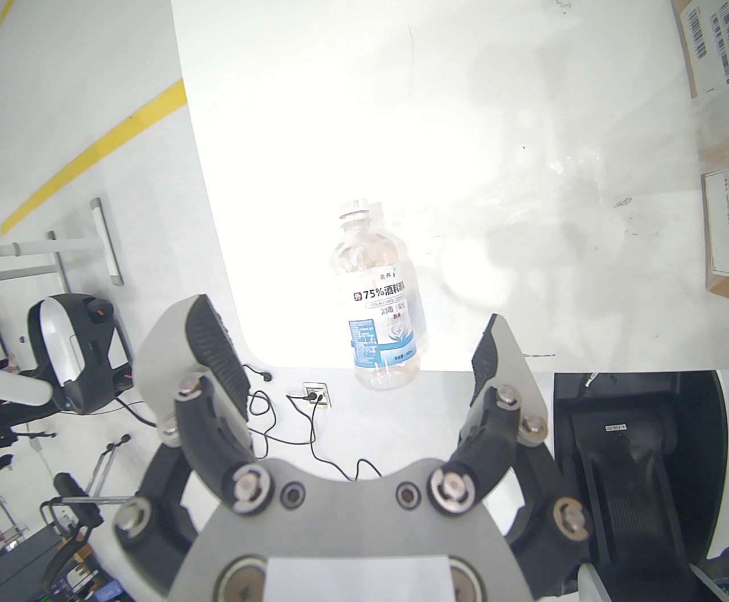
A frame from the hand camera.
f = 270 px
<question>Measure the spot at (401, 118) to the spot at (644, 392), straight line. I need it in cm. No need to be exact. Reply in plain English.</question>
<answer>roughly 75 cm</answer>
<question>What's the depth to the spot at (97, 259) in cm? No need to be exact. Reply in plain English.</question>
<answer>155 cm.</answer>
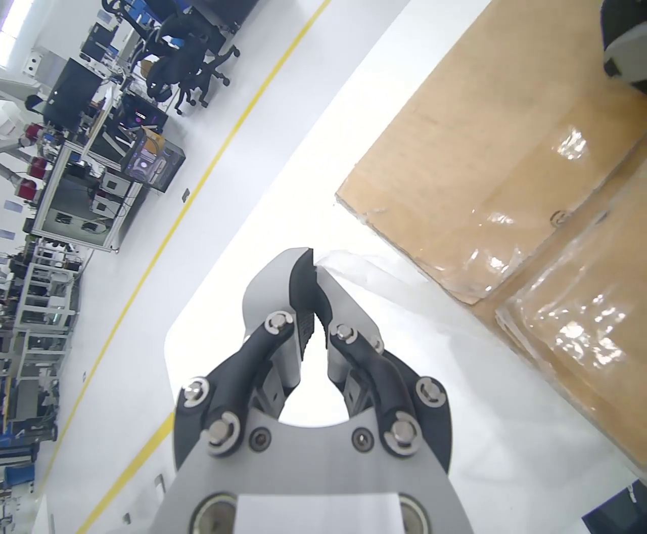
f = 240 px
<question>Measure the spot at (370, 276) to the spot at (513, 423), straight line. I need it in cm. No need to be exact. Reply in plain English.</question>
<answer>roughly 21 cm</answer>
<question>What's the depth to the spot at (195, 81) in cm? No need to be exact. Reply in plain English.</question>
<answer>234 cm.</answer>
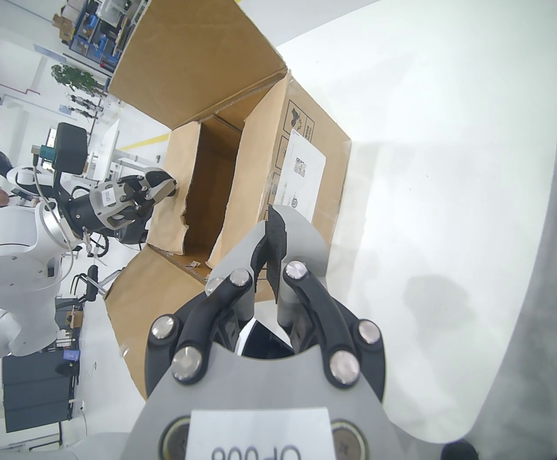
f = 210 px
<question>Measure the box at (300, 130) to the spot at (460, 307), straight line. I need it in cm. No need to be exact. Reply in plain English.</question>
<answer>roughly 25 cm</answer>
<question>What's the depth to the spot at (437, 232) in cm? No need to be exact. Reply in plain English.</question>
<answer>23 cm.</answer>
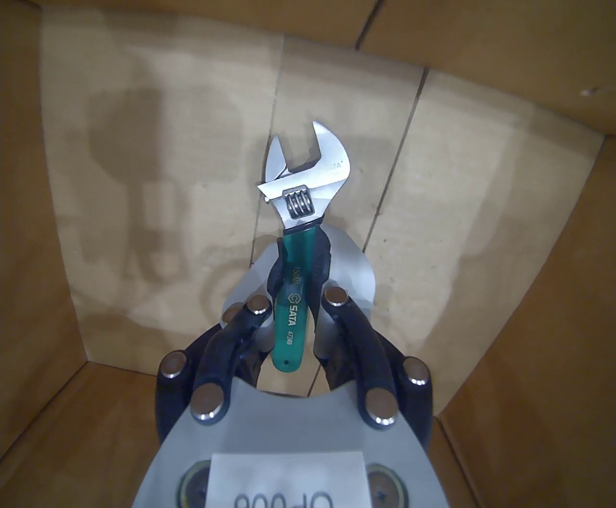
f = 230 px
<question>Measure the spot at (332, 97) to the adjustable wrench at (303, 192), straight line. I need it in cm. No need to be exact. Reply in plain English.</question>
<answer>roughly 5 cm</answer>
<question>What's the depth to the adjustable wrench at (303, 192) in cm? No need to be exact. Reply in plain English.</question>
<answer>11 cm.</answer>
